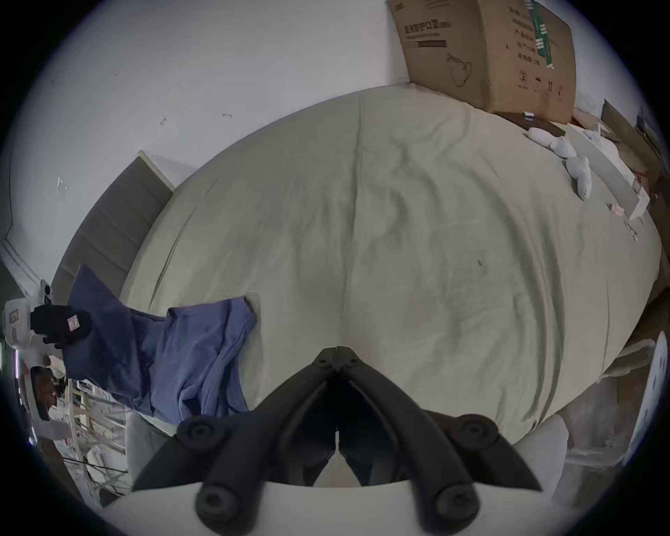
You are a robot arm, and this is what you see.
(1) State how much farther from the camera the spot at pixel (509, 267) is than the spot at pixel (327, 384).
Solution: 0.076 metres.
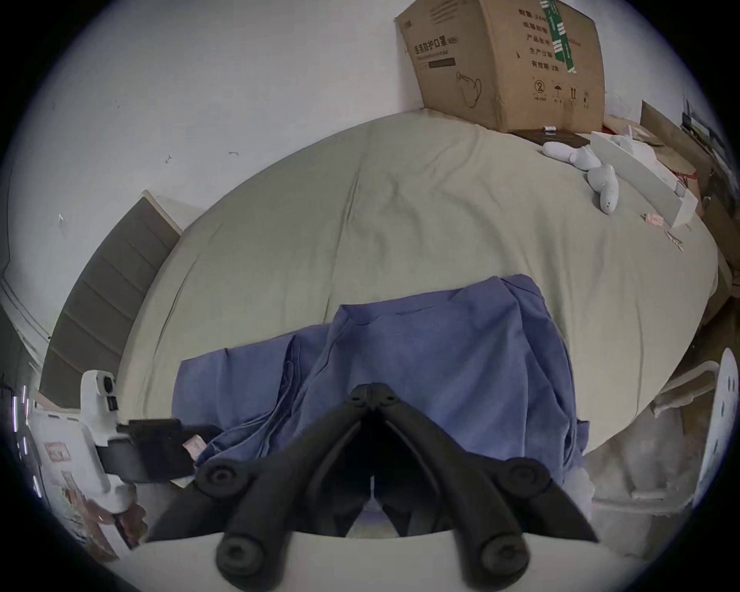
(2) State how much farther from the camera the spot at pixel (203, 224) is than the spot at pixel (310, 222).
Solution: 0.378 metres.
